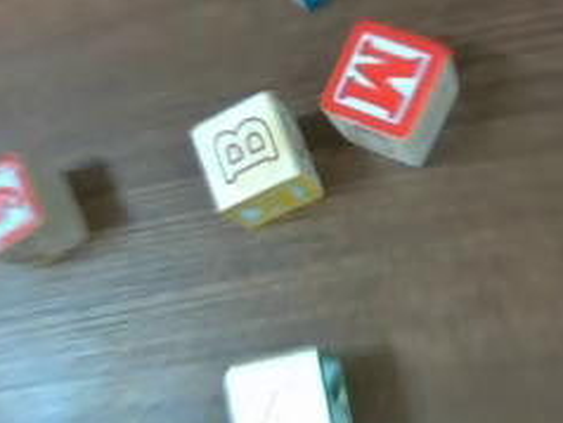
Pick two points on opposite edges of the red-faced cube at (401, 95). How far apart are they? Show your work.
Actual size ~ 3.9 cm
Opposite edges: (336, 66), (446, 115)
Size in the image = sqrt((446 - 336)**2 + (115 - 66)**2) = 120 px
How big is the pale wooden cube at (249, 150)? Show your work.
Actual size ~ 3.9 cm
Opposite edges: (231, 108), (277, 216)
Size in the image = sqrt((277 - 231)**2 + (216 - 108)**2) = 117 px
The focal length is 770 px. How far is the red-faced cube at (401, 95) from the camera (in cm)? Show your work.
Depth = focal length * actual size / size in the image = 770 * 3.9 / 120 = 25.0 cm
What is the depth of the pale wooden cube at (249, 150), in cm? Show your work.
Depth = focal length * actual size / size in the image = 770 * 3.9 / 117 = 25.7 cm
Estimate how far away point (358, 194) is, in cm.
26.4
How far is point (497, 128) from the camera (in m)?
0.251
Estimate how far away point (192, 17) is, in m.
0.291
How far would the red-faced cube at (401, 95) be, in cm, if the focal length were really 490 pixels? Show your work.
Depth = focal length * actual size / size in the image = 490 * 3.9 / 120 = 15.9 cm
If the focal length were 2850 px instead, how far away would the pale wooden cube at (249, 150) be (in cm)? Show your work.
Depth = focal length * actual size / size in the image = 2850 * 3.9 / 117 = 95.0 cm
